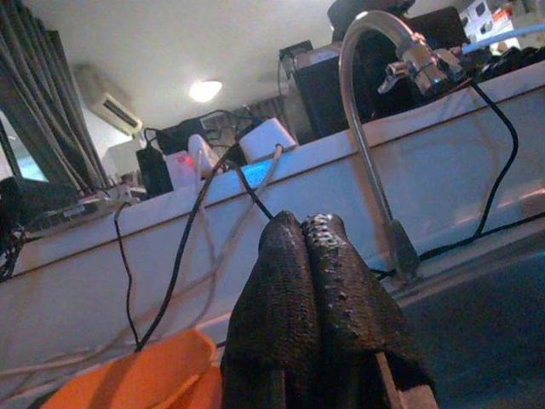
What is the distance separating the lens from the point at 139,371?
39.0 cm

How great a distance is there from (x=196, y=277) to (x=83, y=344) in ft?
0.590

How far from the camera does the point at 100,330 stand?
0.473 meters

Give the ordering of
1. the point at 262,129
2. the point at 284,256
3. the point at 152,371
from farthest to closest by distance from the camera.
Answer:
1. the point at 262,129
2. the point at 152,371
3. the point at 284,256

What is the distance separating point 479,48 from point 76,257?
535mm

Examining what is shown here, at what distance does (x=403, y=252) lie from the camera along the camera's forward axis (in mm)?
443

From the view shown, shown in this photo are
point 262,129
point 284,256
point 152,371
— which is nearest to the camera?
point 284,256

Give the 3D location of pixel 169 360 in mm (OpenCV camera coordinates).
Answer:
(-117, 178, 388)

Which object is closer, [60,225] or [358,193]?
[60,225]

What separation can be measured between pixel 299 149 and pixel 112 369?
35.9 cm

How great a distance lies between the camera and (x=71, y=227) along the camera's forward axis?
0.452 meters

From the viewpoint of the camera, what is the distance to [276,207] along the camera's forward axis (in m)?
0.494

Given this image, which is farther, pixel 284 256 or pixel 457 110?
pixel 457 110

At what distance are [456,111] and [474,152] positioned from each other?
0.075 meters

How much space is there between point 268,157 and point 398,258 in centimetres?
21.8

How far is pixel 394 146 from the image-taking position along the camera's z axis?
519 millimetres

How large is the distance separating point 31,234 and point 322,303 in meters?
0.490

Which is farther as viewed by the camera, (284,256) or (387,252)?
(387,252)

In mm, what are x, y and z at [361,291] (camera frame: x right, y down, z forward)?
(16, 16, 64)

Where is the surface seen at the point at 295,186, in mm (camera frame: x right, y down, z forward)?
(32, -25, 498)

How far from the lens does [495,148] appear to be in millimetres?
534

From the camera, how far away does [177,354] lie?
389 mm

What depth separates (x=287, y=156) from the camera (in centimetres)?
48.7
